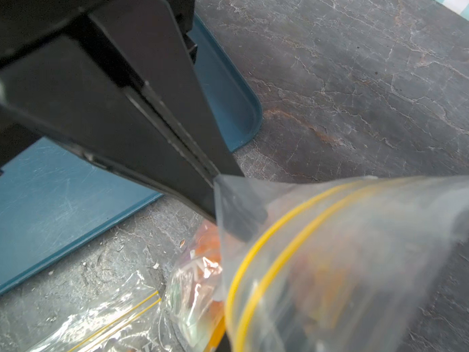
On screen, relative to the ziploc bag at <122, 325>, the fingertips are higher.
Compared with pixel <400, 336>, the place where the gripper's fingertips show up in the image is higher.
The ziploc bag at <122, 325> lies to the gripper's left.
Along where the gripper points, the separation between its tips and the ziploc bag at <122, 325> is 0.033 m.
